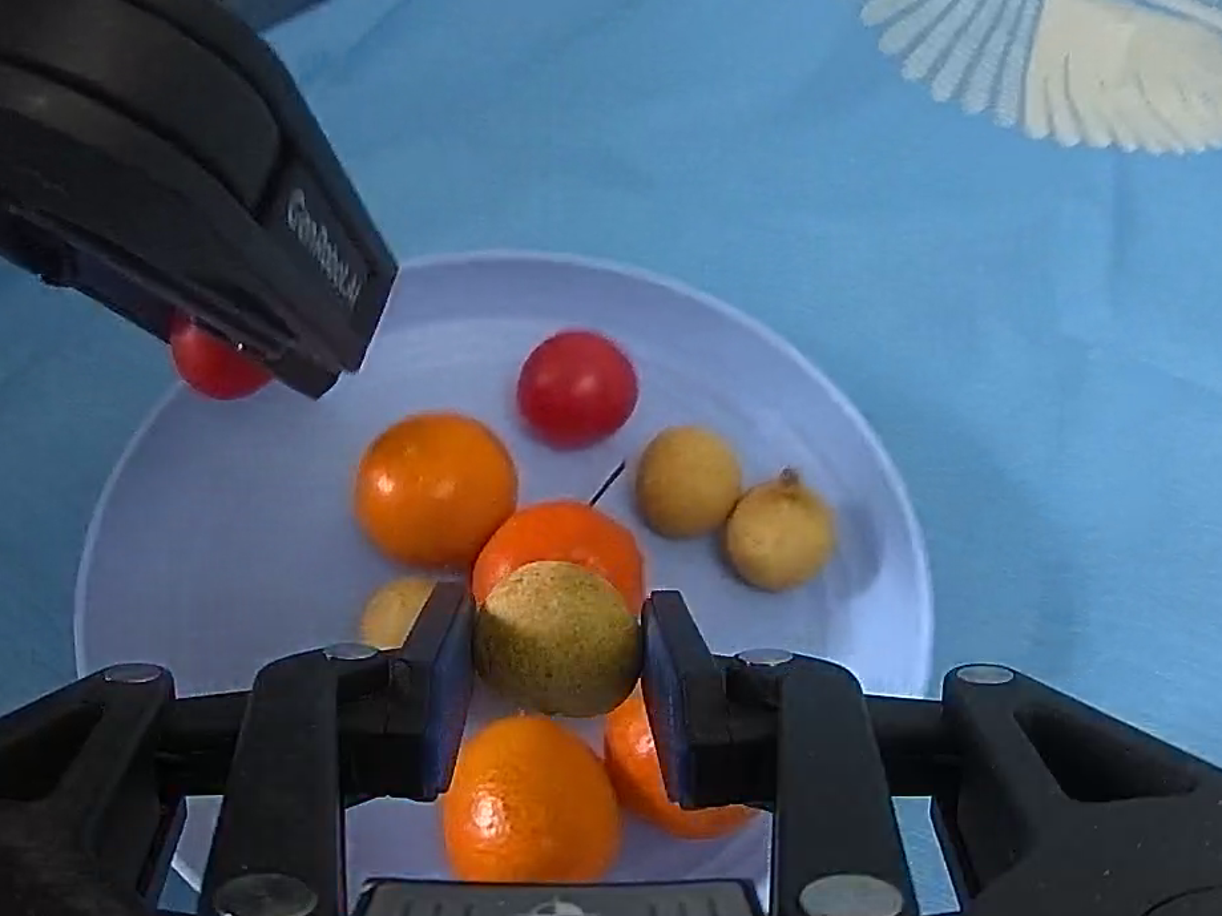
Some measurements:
For the tomato at (575, 395), the stationary target, which direction must the plate at (228, 552) be moved horizontally in the image?
Right
is the tomato at (575, 395) more than 18 millimeters across
Yes
Is the 10 millimeters opening of the gripper wide enough for the small yellow-brown round fruit at (686, 485)?
No
To reach the small yellow-brown round fruit at (686, 485), which way would the plate at (228, 552) need to slide across the image, right or left?
Right
On the screen, to get to the tomato at (575, 395), which vertical direction does the plate at (228, 552) need to take?
Up
